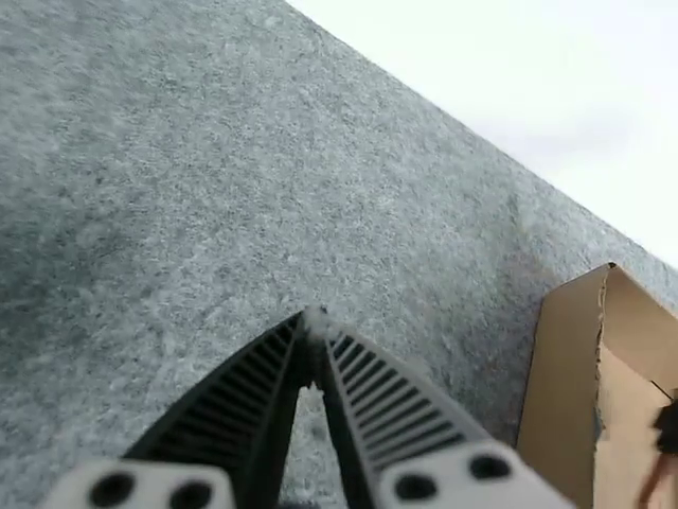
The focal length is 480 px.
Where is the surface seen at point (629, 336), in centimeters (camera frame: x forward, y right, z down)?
(30.6, 18.6, 5.3)

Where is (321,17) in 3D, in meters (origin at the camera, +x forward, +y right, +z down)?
(0.329, -0.012, -0.162)

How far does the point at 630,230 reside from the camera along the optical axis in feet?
1.35

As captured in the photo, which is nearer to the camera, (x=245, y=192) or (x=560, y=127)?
(x=245, y=192)

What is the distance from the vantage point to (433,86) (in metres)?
0.35

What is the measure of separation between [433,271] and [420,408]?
0.20 meters

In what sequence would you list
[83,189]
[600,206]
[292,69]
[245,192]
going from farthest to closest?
[600,206] > [292,69] > [245,192] > [83,189]

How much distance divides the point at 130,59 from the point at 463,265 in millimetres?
218

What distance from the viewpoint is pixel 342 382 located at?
0.331 feet

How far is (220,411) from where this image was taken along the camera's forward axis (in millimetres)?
92

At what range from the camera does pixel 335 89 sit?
1.020 feet

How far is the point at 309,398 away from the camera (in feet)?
0.69

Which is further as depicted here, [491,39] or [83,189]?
[491,39]

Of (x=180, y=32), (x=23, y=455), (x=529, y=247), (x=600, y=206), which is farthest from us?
(x=600, y=206)

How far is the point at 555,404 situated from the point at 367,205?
14.7 centimetres

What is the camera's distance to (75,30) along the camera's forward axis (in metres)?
0.23

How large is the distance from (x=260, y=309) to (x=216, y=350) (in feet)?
0.09

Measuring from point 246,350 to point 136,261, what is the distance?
109mm

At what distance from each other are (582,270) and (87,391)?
1.092 feet

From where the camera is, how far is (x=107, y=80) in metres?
0.23

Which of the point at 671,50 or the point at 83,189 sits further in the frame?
the point at 671,50

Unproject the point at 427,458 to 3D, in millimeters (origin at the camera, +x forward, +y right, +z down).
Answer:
(76, 14, 33)

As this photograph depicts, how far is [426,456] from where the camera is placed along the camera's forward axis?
77 mm
